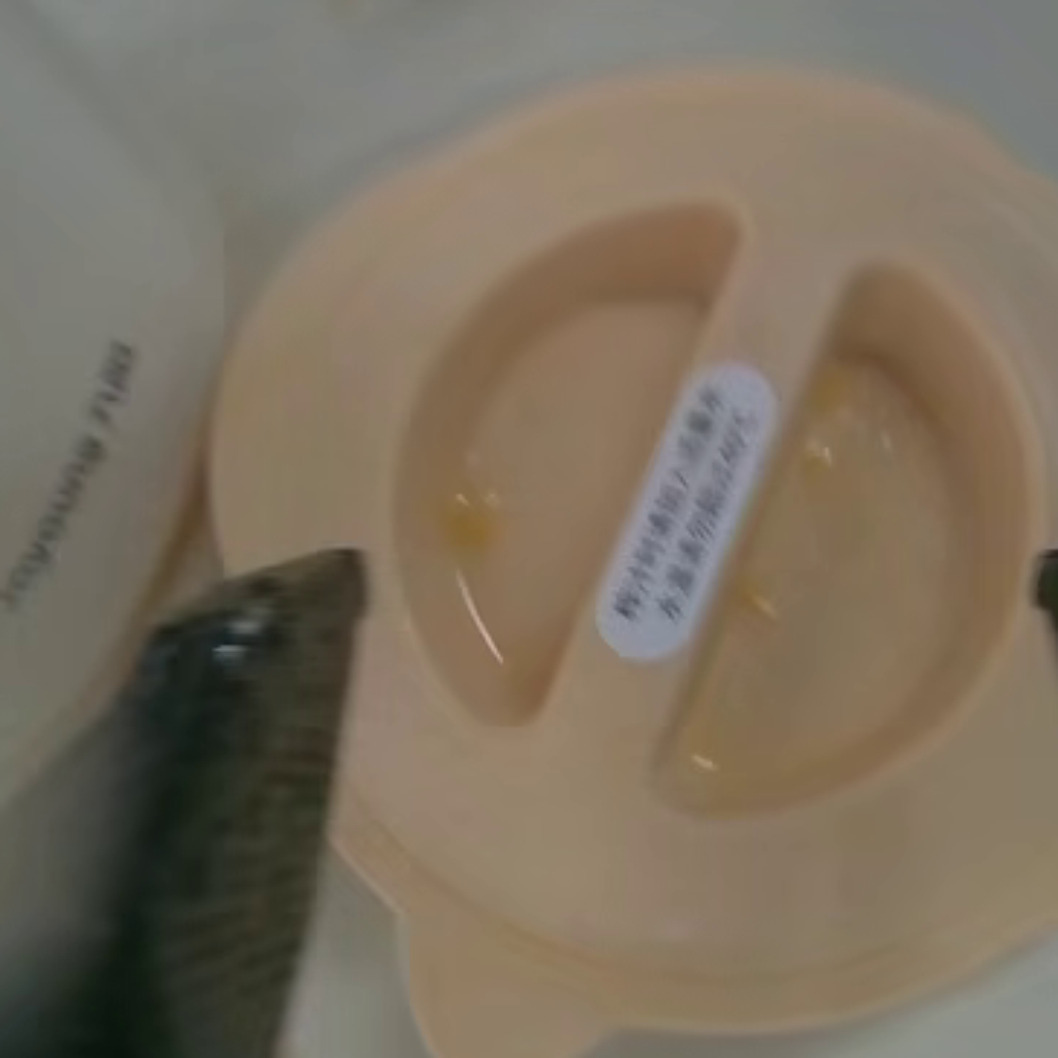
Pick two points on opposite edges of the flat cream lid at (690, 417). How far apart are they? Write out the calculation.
True size ≈ 12.9 cm
Edges: (565, 100), (917, 992)
Size in pixels = √((917 − 565)² + (992 − 100)²) = 959 px
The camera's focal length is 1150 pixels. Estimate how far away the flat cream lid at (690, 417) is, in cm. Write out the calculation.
Distance from the camera = focal length × true size / size in pixels = 1150 × 12.9 / 959 = 15.5 cm
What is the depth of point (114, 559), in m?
0.164
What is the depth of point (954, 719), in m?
0.139
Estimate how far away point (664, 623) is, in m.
0.141
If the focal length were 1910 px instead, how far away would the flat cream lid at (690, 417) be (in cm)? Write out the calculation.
Distance from the camera = focal length × true size / size in pixels = 1910 × 12.9 / 959 = 25.7 cm
